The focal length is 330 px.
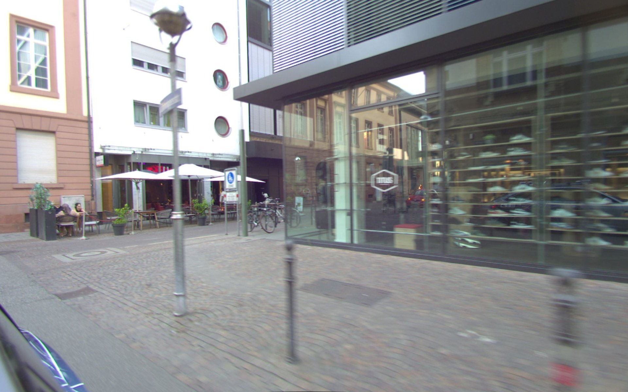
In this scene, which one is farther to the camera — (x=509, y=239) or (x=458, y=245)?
(x=458, y=245)

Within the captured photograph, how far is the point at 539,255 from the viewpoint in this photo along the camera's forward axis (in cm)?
527

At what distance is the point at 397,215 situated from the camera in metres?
7.90

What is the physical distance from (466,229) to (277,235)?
5.69m

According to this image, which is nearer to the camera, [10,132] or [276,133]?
[10,132]

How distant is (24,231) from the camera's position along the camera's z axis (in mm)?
13115

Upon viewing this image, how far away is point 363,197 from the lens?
7.89m

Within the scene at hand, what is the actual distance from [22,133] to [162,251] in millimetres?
10072

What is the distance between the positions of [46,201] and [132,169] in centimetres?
550

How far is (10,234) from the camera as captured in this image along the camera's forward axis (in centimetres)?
1272

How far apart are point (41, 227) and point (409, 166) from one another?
41.4 ft

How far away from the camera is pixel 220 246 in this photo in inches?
344

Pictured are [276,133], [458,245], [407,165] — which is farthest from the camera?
[276,133]

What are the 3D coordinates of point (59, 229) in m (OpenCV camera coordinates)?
(-8.96, 1.22, 11.73)

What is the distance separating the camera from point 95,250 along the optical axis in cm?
903

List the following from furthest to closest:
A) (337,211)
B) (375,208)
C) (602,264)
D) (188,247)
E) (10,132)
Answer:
1. (10,132)
2. (188,247)
3. (337,211)
4. (375,208)
5. (602,264)

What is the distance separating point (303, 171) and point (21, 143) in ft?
56.2

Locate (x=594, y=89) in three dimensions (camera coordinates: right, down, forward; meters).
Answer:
(4.14, -1.48, 4.73)

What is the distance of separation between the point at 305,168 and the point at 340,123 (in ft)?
59.8

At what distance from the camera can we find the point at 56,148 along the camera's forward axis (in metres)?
14.0

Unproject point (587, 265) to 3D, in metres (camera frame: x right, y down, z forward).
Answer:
(4.19, 1.03, 4.91)

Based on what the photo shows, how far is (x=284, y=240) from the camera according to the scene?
29.8 feet

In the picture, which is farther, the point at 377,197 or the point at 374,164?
the point at 377,197
